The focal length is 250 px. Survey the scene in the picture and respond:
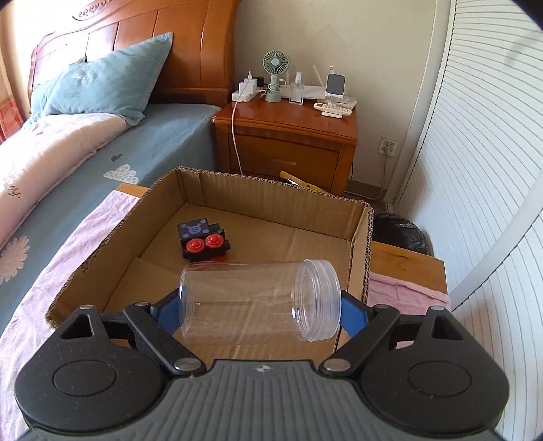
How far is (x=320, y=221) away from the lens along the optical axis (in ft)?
0.993

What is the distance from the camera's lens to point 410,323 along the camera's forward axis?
79mm

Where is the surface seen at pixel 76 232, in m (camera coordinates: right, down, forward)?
(-0.298, -0.001, 0.327)

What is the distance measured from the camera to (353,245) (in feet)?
0.988

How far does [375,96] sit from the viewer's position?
35.15 inches

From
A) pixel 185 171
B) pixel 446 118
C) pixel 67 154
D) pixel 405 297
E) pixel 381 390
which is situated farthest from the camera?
pixel 446 118

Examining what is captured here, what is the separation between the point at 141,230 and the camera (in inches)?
10.87

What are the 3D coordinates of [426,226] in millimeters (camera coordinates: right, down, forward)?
(595, -26, 783)

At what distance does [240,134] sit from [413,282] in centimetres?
68.8

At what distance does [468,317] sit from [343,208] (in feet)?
1.371

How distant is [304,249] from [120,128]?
2.584ft

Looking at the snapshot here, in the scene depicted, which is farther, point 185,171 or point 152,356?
point 185,171

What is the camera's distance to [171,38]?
29.78 inches

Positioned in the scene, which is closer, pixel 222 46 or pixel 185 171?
pixel 185 171

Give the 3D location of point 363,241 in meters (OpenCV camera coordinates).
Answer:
(0.103, 0.008, 0.244)

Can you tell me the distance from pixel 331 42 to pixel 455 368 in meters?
1.118

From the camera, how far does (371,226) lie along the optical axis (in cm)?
24.0

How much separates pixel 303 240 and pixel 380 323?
0.234 m

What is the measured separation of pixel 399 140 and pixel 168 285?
1151 millimetres

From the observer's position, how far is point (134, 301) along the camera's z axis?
0.240 meters

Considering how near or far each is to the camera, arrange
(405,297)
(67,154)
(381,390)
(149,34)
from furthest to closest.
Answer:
(149,34) > (67,154) > (405,297) > (381,390)

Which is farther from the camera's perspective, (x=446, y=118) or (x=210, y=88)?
(x=210, y=88)

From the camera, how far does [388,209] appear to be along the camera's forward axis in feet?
3.913
